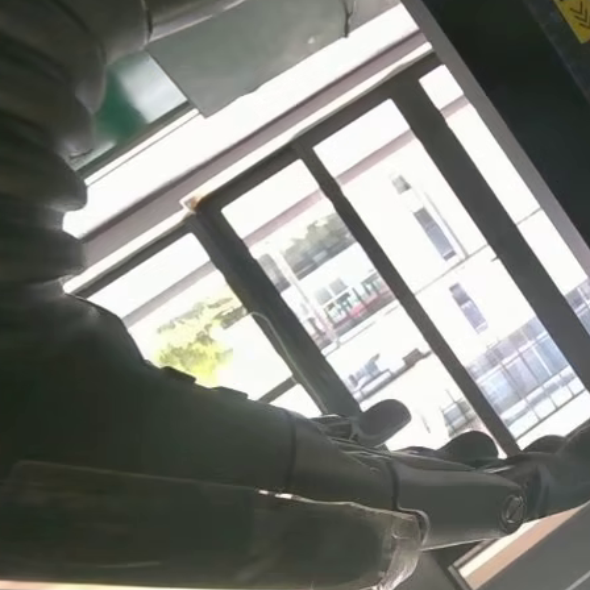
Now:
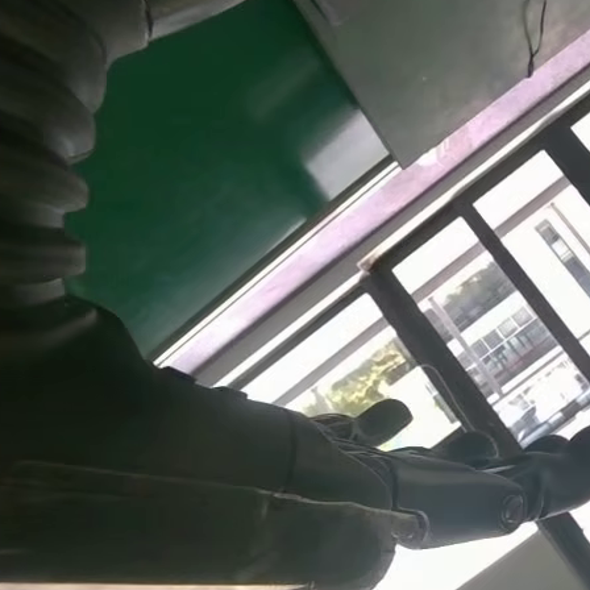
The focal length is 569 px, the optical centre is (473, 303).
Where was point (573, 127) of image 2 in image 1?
[421, 79]
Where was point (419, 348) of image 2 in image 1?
[249, 295]
